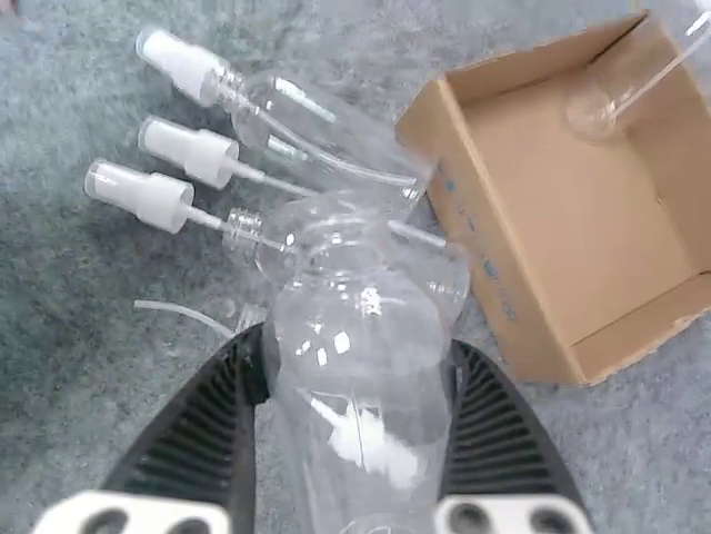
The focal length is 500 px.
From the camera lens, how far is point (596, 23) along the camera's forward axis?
357 mm

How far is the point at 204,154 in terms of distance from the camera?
246 millimetres

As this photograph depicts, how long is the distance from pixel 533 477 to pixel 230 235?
0.642ft

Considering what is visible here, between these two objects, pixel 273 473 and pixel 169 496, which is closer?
pixel 169 496

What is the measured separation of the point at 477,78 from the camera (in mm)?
272

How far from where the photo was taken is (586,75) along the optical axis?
339 millimetres

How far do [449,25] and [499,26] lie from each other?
3.7 cm

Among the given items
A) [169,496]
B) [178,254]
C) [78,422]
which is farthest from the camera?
[178,254]

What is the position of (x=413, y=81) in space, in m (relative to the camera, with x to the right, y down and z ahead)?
(0.029, -0.112, 0.304)

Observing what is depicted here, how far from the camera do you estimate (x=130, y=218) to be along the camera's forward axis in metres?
0.240

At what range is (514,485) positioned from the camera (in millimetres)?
83

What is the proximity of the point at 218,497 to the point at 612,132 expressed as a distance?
1.098 feet

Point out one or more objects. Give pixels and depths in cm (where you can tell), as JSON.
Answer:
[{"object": "clear bottle", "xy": [358, 413]}, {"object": "cardboard box", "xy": [506, 284], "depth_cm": 24.3}, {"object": "loose thin tube", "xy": [180, 309], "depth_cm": 23.7}]

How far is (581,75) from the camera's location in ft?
1.108

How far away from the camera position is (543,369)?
0.797 feet

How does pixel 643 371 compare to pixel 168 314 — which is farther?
pixel 643 371

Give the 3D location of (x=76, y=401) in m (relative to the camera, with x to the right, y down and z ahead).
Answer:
(-0.124, 0.057, 0.215)

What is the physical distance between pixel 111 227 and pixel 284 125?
10.2cm
